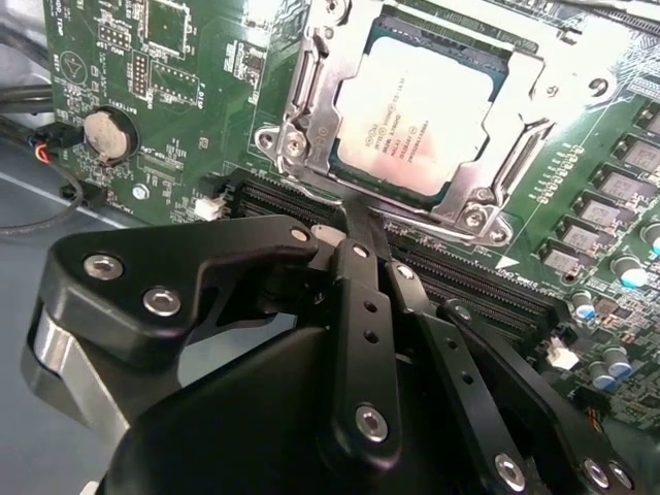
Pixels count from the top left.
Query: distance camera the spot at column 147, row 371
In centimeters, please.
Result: 7.0 cm
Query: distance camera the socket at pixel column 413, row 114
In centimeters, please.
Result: 13.1 cm
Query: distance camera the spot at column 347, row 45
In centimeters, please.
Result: 12.7 cm
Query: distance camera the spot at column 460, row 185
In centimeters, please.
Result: 14.0 cm
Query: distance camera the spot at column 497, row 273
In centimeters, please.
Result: 16.2 cm
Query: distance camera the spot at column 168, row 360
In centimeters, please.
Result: 7.1 cm
